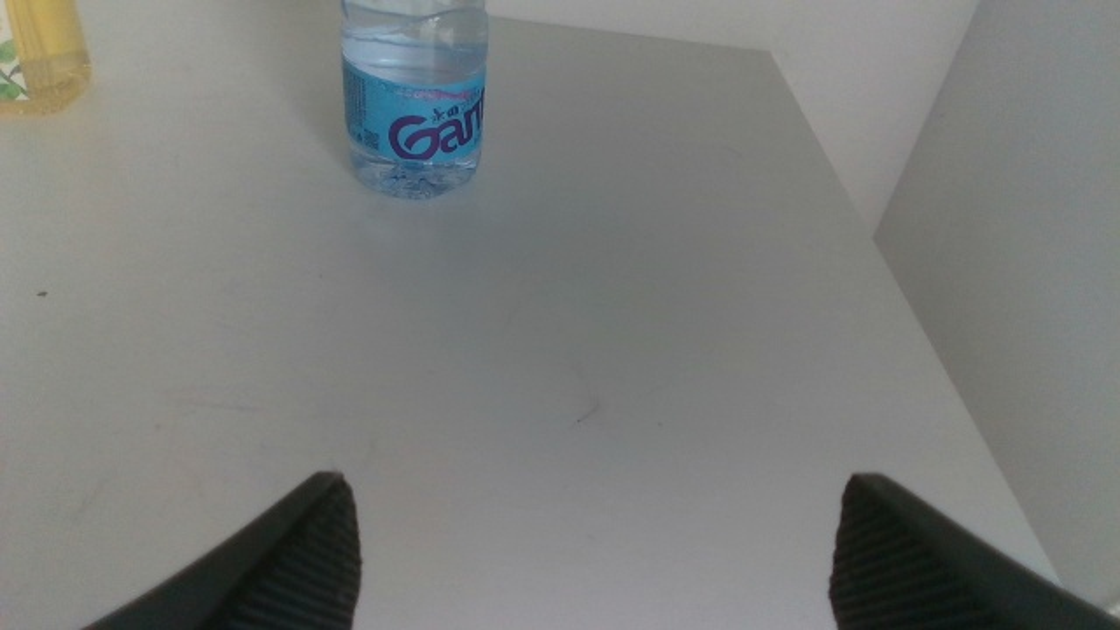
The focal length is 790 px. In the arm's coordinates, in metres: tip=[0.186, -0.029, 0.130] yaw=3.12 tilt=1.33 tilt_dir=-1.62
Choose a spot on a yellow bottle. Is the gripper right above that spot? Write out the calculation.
Yellow bottle: at (44, 58)
Spot straight below the gripper: below the image
Offset right in the image ≈ -0.266 m
Offset up in the image ≈ 0.323 m
Image right, in the arm's axes = (cos(yaw), sin(yaw)) = (cos(3.12), sin(3.12)) = (-1.000, 0.022)
Image up, in the arm's axes = (-sin(yaw), cos(yaw)) = (-0.022, -1.000)
Move = offset right · image right + offset up · image up = -0.266 · (-1.000, 0.022) + 0.323 · (-0.022, -1.000) = (0.259, -0.329) m
Goal = tip + move = (0.186, -0.029) + (0.259, -0.329) = (0.445, -0.358) m
Length of the move = √(0.259² + (-0.329)²) = 0.419 m
Lined up (within 0.02 m)? 0.419 ≥ 0.02, so no
